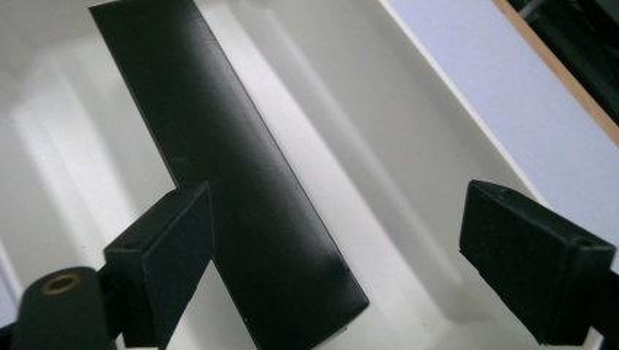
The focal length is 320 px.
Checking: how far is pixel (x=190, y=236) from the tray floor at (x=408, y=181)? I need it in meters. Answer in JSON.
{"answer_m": 0.161}
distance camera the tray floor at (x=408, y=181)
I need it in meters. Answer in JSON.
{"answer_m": 0.209}
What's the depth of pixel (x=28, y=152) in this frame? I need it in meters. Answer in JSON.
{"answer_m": 0.173}
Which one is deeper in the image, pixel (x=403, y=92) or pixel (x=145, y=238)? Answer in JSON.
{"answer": "pixel (x=403, y=92)"}
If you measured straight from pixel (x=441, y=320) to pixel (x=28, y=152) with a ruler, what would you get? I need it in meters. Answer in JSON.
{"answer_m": 0.263}
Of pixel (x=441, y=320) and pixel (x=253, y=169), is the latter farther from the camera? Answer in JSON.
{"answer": false}
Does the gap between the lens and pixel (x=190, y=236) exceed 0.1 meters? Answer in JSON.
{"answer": false}
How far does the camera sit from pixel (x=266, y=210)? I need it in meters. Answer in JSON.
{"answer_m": 0.139}
